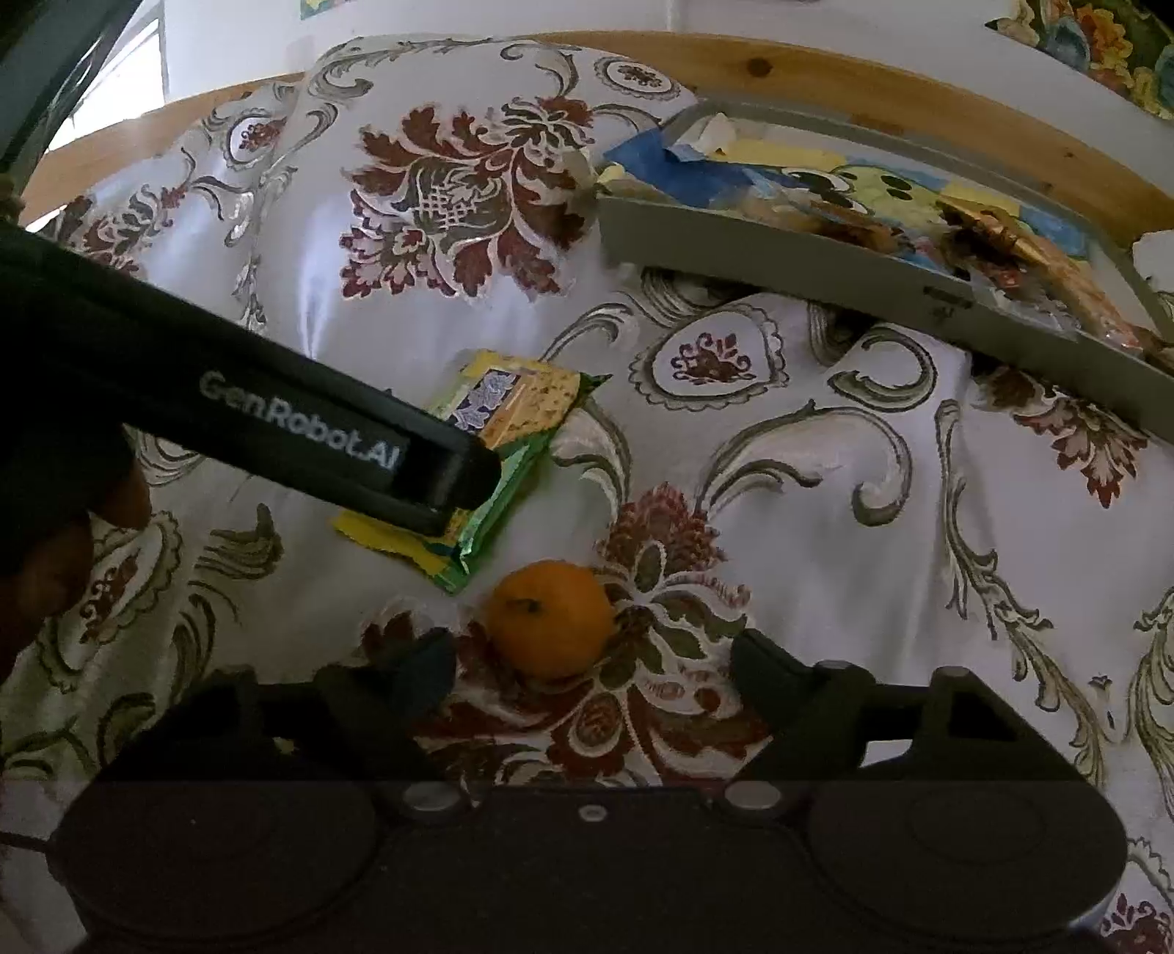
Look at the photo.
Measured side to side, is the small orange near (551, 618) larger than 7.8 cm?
No.
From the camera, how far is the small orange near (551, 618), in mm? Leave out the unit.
152
